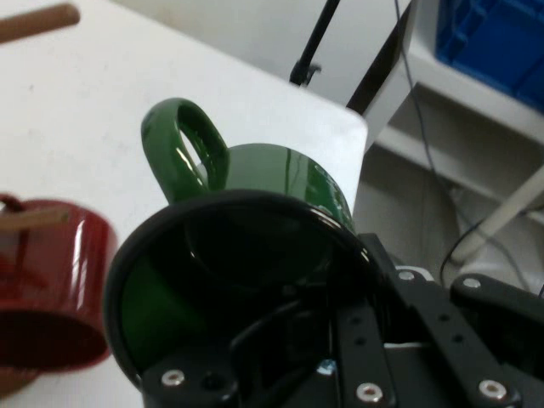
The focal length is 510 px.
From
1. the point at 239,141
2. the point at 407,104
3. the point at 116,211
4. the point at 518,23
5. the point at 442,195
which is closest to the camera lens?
the point at 116,211

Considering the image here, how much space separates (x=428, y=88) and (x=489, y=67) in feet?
1.050

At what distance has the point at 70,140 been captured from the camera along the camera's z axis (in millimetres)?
527

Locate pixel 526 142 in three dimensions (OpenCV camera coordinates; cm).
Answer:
(68.2, -16.4, 139.4)

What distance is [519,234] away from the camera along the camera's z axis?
1377mm

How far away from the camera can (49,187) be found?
490mm

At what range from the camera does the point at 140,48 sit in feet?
2.097

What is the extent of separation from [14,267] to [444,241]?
4.100 ft

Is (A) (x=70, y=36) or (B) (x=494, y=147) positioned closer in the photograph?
(A) (x=70, y=36)

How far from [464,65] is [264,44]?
1.360 feet

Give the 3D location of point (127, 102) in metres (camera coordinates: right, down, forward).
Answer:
(-0.164, -0.114, 0.582)

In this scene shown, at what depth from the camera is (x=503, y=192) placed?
124.3 centimetres

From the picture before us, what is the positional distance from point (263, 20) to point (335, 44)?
15.8 centimetres

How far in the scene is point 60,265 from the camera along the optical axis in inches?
12.36

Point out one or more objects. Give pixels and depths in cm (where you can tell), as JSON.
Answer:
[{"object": "red mug", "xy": [51, 280], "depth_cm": 30.4}, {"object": "green mug", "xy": [280, 187]}]

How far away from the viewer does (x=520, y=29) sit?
0.942 metres

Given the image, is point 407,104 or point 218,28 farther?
point 407,104

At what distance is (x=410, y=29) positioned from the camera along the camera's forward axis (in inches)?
44.69
